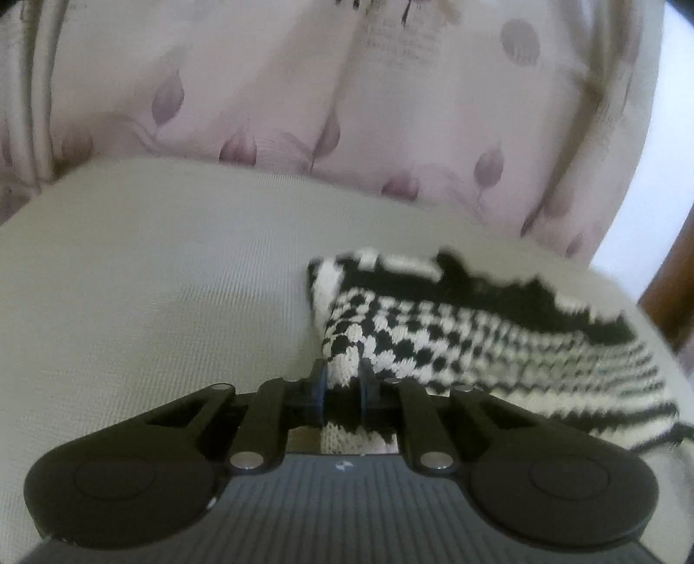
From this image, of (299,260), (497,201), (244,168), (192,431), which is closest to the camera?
(192,431)

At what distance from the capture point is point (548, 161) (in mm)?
458

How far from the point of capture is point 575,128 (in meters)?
0.409

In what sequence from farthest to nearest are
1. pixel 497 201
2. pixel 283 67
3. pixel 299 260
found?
pixel 497 201 > pixel 283 67 > pixel 299 260

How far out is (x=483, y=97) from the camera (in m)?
0.385

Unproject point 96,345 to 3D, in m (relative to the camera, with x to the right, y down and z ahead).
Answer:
(-0.150, 0.036, 0.150)

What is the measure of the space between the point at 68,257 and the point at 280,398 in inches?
9.85

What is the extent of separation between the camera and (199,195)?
0.335m

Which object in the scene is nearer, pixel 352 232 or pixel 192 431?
pixel 192 431

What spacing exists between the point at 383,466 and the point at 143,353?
0.528 ft

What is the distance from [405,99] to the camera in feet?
1.215

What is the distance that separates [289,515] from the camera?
0.047m

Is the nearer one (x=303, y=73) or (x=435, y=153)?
(x=303, y=73)

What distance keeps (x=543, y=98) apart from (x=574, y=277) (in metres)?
0.338

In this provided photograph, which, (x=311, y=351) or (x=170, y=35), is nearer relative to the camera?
(x=311, y=351)

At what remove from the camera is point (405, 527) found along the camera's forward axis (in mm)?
44

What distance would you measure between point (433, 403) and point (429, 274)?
22.5 cm

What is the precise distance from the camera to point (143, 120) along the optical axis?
1.186 feet

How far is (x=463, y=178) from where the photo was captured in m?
0.479

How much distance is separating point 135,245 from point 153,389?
14.9 cm

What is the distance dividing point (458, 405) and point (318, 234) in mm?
271

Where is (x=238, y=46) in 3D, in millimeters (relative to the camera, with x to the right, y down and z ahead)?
(-138, -317, 320)

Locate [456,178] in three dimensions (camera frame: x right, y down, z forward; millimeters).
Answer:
(184, -174, 477)
